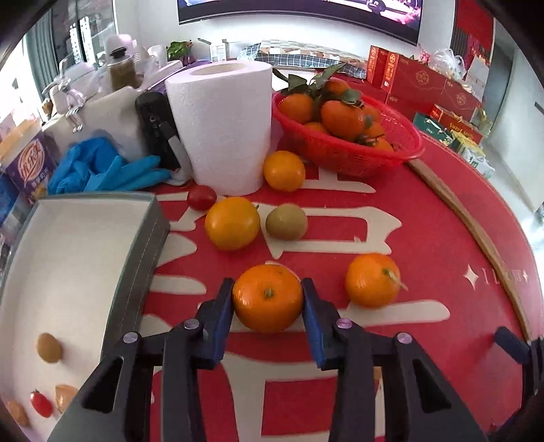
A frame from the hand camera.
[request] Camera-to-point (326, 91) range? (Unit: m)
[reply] 0.16
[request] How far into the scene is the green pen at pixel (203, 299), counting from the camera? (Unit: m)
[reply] not in frame
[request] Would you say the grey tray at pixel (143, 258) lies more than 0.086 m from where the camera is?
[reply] yes
